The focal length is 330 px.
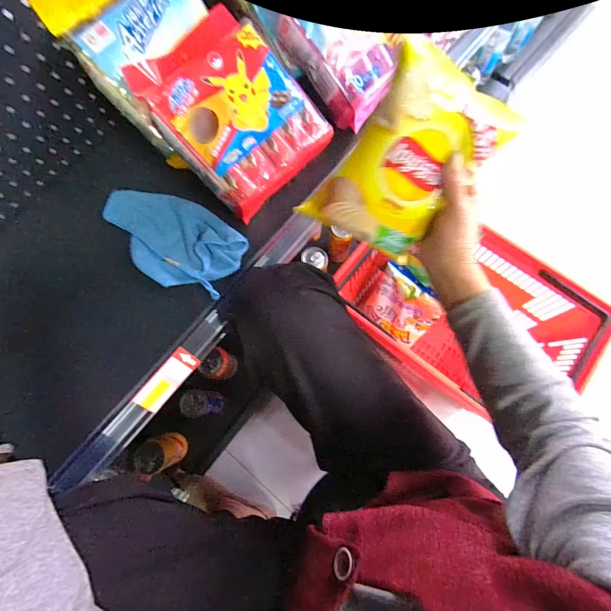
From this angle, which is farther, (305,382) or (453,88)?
(305,382)

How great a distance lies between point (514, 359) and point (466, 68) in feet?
2.764

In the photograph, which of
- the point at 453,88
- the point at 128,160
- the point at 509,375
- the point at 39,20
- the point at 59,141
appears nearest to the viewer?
the point at 453,88

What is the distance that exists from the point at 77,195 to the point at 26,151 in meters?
0.099

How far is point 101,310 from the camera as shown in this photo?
2.159 ft

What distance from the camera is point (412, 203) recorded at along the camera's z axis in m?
0.382

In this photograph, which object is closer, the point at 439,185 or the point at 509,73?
the point at 439,185

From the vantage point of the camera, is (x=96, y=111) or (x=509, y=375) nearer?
(x=509, y=375)

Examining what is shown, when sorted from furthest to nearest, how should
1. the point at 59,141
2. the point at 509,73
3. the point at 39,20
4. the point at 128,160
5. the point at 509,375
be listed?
the point at 509,73 > the point at 128,160 > the point at 59,141 > the point at 39,20 > the point at 509,375

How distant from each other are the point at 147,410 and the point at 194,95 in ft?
1.392

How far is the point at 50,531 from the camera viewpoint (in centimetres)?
32.3

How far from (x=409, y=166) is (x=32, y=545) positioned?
1.693 feet

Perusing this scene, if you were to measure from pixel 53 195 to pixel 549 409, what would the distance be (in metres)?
0.750

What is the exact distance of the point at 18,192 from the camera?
1.643 feet

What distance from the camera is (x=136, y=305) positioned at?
69.5cm

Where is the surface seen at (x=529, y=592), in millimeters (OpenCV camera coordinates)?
(133, 170, 196)

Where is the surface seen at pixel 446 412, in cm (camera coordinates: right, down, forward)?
(33.1, 25.2, 78.0)

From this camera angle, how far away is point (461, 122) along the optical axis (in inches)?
13.06

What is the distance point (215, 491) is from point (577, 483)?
650 mm

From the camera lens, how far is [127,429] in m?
0.448

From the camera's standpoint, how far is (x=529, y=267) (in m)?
0.693

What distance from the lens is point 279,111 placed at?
462 millimetres

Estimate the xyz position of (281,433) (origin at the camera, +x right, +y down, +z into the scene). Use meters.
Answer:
(-0.059, 0.314, 0.811)
